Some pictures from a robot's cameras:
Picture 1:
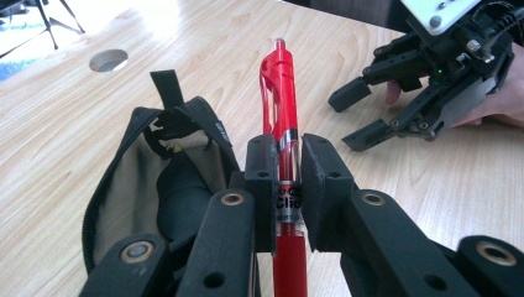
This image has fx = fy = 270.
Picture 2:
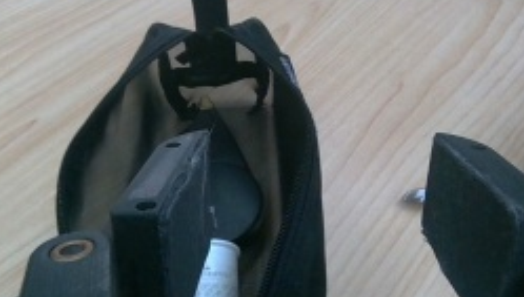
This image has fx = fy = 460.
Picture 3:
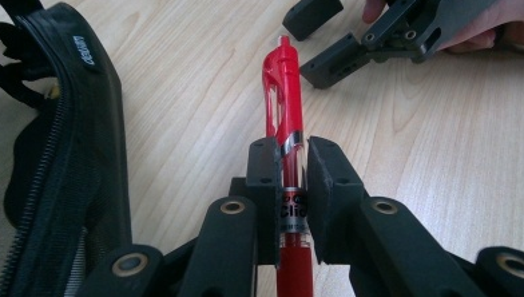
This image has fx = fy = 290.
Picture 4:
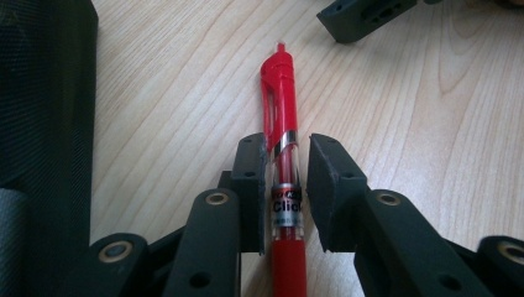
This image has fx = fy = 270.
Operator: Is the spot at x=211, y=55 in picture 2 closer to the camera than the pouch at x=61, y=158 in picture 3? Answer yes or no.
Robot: no
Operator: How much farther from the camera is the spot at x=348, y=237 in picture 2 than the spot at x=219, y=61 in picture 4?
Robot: 8.1 cm
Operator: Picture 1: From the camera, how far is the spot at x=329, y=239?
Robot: 8.0 cm
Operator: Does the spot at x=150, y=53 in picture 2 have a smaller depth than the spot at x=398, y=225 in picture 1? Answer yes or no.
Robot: no
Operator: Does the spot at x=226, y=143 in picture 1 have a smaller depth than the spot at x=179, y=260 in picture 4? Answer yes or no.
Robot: no
